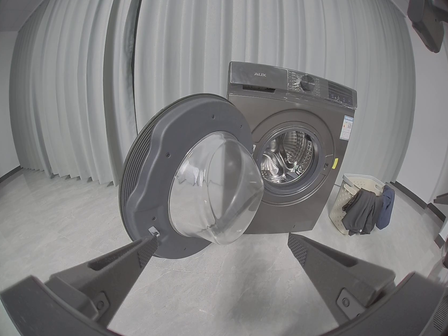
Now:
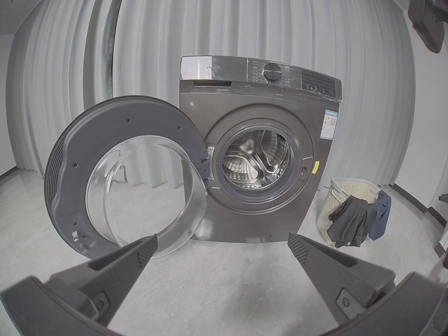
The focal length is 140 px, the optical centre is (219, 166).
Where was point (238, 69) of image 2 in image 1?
[280, 78]
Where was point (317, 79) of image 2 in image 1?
[339, 90]
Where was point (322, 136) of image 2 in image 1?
[341, 137]
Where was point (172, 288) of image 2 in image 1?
[211, 280]
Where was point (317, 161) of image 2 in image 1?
[336, 158]
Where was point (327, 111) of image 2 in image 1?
[345, 116]
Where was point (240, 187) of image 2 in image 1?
[271, 182]
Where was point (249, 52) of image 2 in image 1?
[269, 58]
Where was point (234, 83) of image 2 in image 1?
[277, 90]
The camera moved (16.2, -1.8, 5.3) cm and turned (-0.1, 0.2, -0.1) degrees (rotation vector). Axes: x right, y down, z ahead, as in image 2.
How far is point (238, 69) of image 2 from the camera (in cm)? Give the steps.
Same point in image 1: (280, 78)
Lens distortion: too large to triangulate
Depth by eye ≈ 37.5 cm
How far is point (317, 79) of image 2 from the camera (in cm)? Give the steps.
Same point in image 1: (339, 90)
Lens distortion: too large to triangulate
Depth by eye ≈ 36.9 cm
